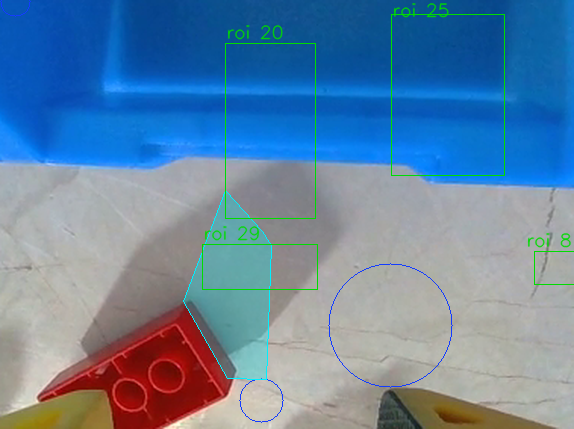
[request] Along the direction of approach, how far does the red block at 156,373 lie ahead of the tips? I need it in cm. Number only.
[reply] 9.0
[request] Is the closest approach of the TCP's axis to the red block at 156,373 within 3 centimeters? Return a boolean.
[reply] false
